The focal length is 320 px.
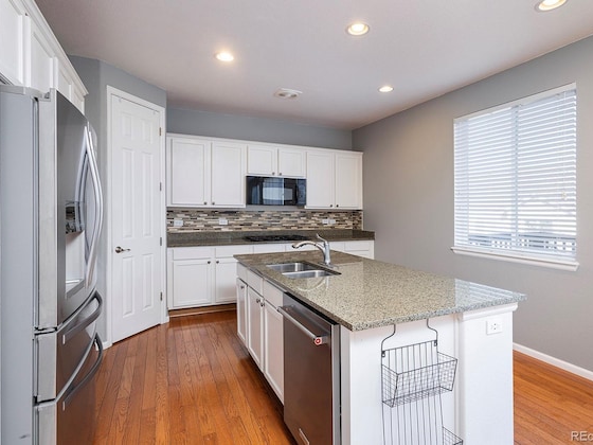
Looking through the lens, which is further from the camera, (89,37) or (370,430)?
(89,37)

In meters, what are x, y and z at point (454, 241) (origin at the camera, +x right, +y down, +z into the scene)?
(1.73, 0.20, 3.50)

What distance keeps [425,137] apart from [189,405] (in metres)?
3.63

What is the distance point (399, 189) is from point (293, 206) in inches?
58.4

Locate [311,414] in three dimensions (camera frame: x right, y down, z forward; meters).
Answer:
(0.07, 0.88, 1.48)

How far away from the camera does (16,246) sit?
1.13 m

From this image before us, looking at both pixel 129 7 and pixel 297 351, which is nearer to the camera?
pixel 297 351

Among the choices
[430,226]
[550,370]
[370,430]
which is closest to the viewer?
[370,430]

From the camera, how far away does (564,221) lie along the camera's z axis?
2520 mm

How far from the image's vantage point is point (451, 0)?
2.00 metres

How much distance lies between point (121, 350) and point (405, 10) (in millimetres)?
3484

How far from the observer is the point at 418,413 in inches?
54.2

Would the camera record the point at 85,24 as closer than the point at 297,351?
No

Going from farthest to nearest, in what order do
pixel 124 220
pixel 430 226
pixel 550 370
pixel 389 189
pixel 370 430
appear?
pixel 389 189 → pixel 430 226 → pixel 124 220 → pixel 550 370 → pixel 370 430

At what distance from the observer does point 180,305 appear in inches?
151

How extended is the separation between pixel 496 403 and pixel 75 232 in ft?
6.70

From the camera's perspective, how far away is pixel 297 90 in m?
3.56

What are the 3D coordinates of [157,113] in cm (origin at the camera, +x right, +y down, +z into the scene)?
(-148, -115, 344)

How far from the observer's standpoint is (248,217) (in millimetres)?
4654

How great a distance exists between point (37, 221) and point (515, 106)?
3.52 metres

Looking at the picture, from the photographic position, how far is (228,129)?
4.52 metres

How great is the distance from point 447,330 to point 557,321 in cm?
187

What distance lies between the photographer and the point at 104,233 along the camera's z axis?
2.90m
